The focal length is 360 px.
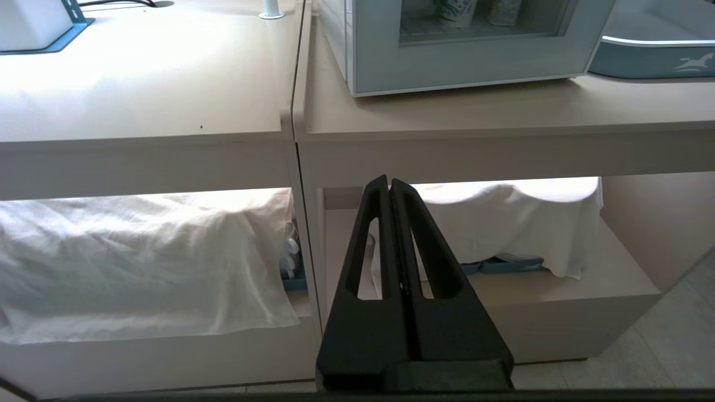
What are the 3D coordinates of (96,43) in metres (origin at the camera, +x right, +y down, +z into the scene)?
(-0.483, -0.307, 0.682)

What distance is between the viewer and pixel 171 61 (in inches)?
24.53

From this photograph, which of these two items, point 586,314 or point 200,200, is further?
point 586,314

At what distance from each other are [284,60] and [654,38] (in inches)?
28.13

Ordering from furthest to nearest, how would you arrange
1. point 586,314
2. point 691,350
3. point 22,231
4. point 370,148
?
point 691,350 > point 586,314 > point 22,231 > point 370,148

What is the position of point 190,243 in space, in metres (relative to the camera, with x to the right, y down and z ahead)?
(-0.338, 0.072, 0.750)

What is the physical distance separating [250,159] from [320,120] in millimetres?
108

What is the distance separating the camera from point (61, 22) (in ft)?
2.303

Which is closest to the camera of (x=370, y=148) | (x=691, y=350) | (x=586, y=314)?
(x=370, y=148)

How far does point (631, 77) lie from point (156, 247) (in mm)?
921

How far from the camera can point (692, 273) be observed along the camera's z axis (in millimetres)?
1342

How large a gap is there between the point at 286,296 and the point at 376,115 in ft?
1.583

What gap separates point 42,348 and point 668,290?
143.0 centimetres

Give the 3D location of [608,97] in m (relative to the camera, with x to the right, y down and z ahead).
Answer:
(0.382, -0.167, 0.551)

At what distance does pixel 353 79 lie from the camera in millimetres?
493

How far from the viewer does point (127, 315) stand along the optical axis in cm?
80.6

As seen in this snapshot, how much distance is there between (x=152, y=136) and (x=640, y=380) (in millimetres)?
1404

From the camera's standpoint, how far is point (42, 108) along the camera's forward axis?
1.673 feet

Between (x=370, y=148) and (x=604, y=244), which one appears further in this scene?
(x=604, y=244)

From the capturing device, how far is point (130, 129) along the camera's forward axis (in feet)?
1.550

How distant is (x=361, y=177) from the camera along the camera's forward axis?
531 mm

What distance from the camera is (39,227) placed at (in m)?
0.764

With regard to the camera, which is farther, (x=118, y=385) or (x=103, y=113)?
(x=118, y=385)
